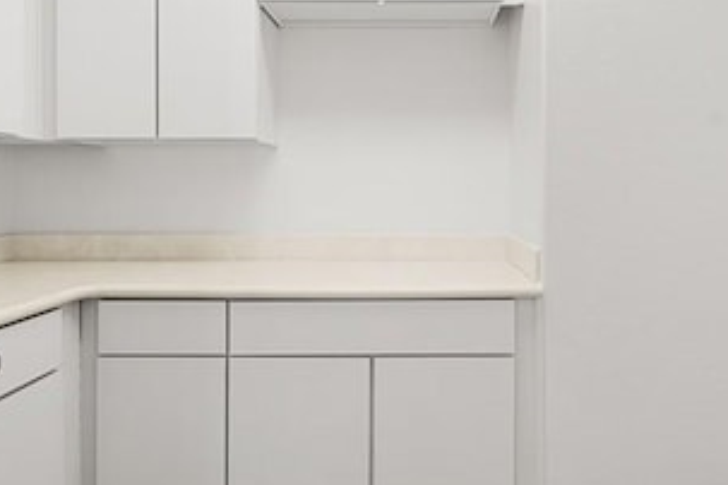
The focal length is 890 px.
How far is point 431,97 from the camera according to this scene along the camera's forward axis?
9.81 ft

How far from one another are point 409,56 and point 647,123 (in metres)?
0.98

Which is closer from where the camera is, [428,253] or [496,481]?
[496,481]

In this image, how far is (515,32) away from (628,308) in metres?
1.00

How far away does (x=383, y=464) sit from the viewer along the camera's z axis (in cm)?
240

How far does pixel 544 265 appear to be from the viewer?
7.60 ft

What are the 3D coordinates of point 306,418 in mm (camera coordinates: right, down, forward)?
(-149, 467, 2418)

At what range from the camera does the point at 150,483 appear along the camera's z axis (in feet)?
8.05

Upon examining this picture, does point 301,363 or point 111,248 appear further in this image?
point 111,248

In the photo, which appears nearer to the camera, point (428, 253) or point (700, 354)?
point (700, 354)

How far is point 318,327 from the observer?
2405 millimetres

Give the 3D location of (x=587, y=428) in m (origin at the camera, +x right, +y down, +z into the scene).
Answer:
(0.58, 0.48, 2.31)

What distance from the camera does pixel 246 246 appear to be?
10.00 ft

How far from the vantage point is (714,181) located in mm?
2251

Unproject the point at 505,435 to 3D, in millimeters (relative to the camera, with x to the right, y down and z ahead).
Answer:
(380, 513, 2380)

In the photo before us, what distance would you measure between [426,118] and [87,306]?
1237 mm

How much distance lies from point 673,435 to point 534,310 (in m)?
0.48

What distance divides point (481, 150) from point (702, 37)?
3.04ft

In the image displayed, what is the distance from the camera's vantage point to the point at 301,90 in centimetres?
301

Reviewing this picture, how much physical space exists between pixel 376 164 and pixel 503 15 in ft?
2.15

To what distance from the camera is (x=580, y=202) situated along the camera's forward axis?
228 cm
